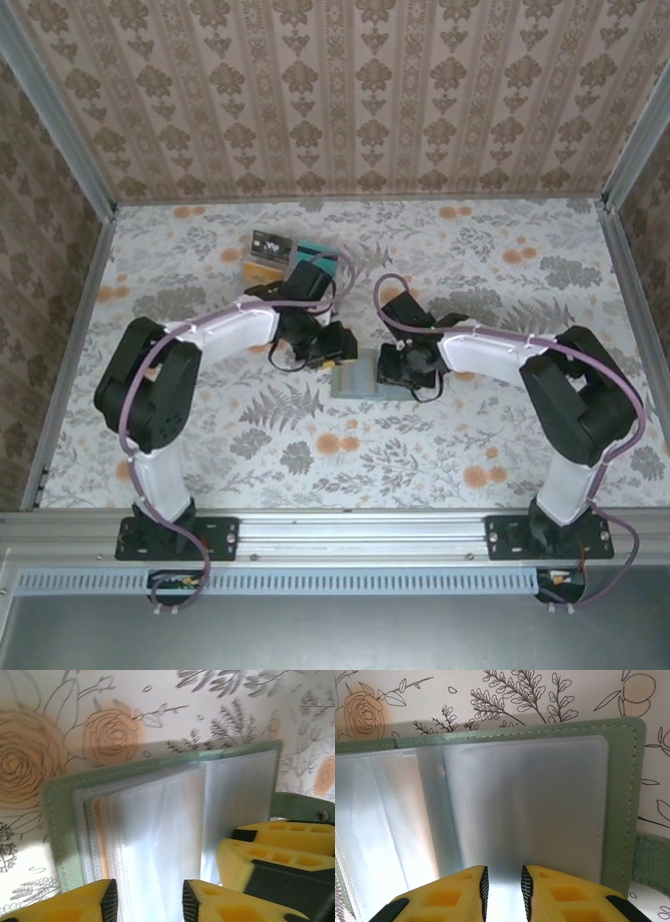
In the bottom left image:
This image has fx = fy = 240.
Aligning with the card holder at (62, 838). Lateral correction? Vertical correction, in centimetres? Digits only. Count right and down as positive. -4.0, -0.8
Would you say the closing strap at (309, 810) is left or right of the gripper? right
Given the gripper's current pointing direction, how far ahead of the fingertips is the closing strap at (309, 810), in centimetres? Digits only. 8.2
What is the depth gap between the gripper fingertips and the card holder at (62, 838), along the approach direction only, in centimetres? Digits only. 2.2
